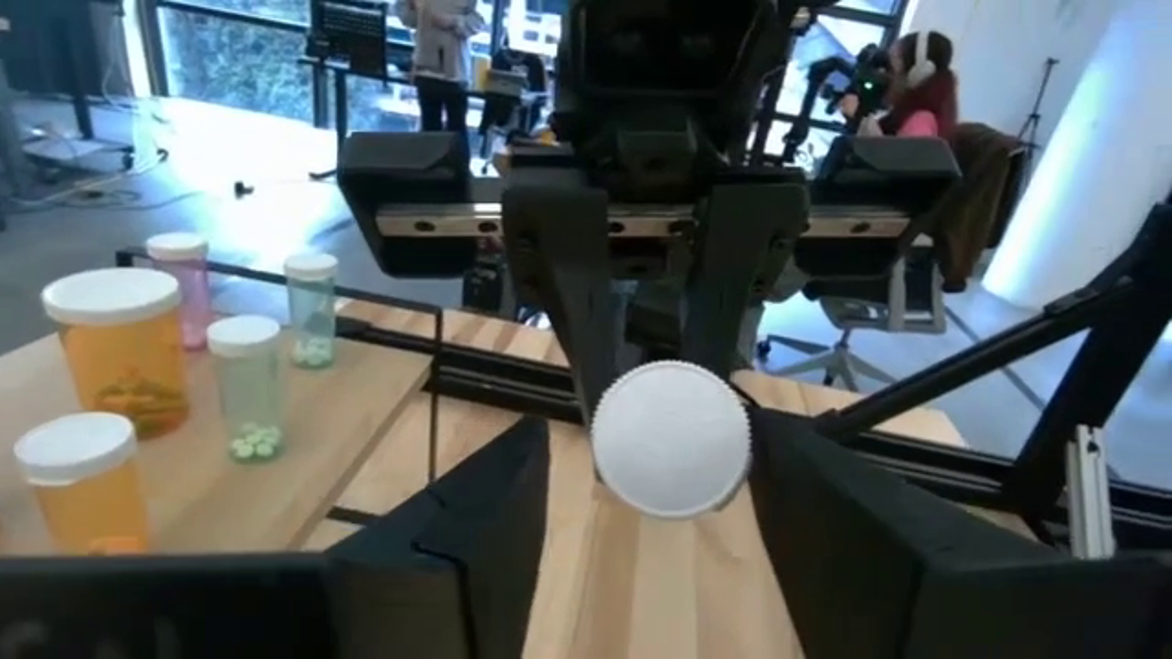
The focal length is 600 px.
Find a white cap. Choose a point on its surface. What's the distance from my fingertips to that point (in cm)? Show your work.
Where the fingertips would meet: pixel (647, 439), depth ≈ 11.0 cm
White cap: pixel (671, 436), depth ≈ 10.2 cm
Forward = object depth − fingertip depth = 10.2 − 11.0 = -0.8 cm
Right of the fingertips ≈ 0.3 cm
Down from the fingertips ≈ -0.2 cm
Straight-line distance = √(forward² + right² + down²) = √((-0.8)² + 0.3² + (-0.2)²) = 0.9 cm
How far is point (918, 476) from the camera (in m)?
0.570
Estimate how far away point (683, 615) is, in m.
0.402
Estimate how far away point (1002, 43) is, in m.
3.621
